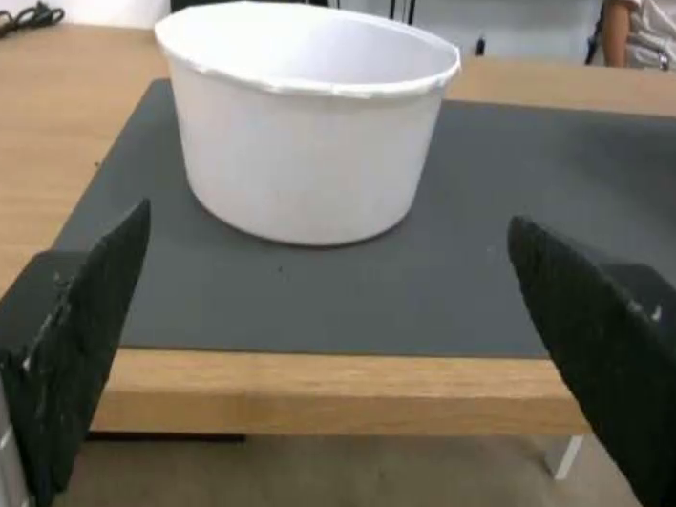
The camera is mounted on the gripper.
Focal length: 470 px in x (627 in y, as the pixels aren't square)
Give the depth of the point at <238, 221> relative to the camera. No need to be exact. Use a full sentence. From the viewpoint of this photo, the point at <238, 221> is 33 centimeters away.
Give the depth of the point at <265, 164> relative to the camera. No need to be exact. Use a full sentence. From the viewpoint of this photo, the point at <265, 164> is 30 centimeters away.
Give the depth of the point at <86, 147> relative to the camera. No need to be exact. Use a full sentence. From the viewpoint of this photo, the point at <86, 147> is 41 centimeters away.
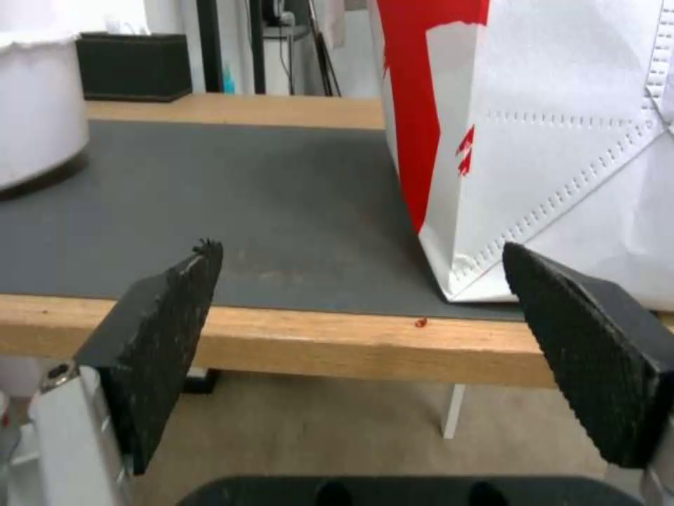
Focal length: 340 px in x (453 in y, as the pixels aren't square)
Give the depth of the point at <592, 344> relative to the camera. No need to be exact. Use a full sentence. From the viewpoint of this photo, the point at <592, 344> is 8 centimeters away.
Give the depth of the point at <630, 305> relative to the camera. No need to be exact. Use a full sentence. From the viewpoint of this photo, the point at <630, 305> is 9 centimeters away.
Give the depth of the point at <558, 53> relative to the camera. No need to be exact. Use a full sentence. From the viewpoint of this photo, the point at <558, 53> is 20 centimeters away.
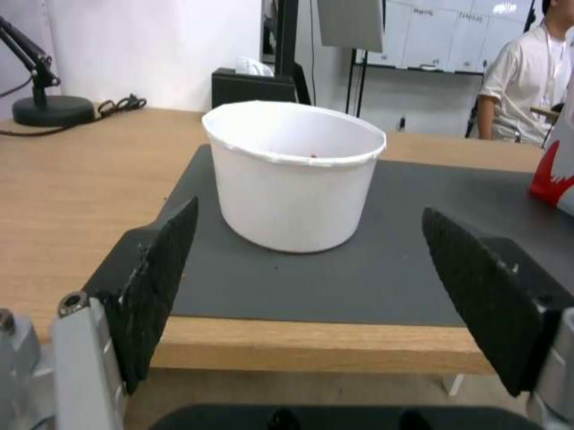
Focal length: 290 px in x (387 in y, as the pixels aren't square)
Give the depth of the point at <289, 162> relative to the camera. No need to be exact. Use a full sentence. From the viewpoint of this photo, the point at <289, 162> is 28 centimeters away.
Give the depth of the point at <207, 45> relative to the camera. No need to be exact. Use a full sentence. From the viewpoint of this photo, the point at <207, 45> is 77 centimeters away.
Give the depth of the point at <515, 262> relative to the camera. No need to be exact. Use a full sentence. From the viewpoint of this photo, the point at <515, 262> is 9 centimeters away.
